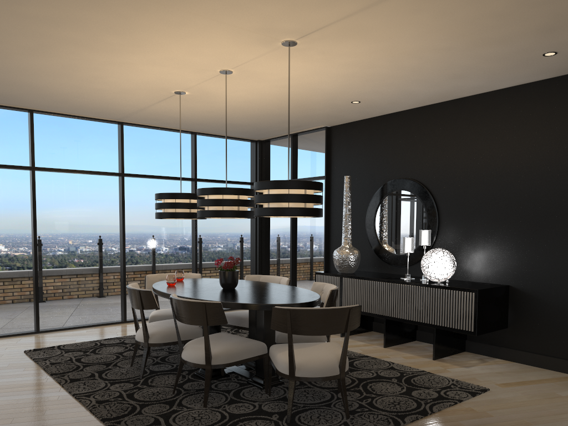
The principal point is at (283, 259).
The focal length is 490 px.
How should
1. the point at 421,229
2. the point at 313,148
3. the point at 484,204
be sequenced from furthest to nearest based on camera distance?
the point at 313,148, the point at 421,229, the point at 484,204

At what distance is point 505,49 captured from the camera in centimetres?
384

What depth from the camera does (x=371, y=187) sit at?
628cm

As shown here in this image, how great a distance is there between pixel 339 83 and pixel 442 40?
129 cm

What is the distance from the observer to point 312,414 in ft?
11.4

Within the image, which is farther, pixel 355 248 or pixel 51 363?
pixel 355 248

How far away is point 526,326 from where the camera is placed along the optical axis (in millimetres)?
4808

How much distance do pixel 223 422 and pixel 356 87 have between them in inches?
136

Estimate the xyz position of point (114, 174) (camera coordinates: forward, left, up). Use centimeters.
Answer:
(655, 227, 114)

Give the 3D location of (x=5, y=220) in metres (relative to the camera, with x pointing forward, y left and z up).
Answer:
(5.84, 3.32, 0.47)

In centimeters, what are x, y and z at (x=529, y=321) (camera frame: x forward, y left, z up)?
(479, -240, -61)

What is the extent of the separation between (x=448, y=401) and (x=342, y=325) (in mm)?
1144

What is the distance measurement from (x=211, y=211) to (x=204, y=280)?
1106 mm

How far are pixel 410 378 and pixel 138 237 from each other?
4.27m

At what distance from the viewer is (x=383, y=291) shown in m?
5.42

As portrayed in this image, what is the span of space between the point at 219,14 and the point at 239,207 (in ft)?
5.29

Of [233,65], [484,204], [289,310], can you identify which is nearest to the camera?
[289,310]

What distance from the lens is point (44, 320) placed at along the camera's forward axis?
6.17m

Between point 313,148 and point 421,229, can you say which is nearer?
point 421,229

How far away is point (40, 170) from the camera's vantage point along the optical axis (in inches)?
237

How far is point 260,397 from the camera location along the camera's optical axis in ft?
12.5

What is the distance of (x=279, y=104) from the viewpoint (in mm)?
5607
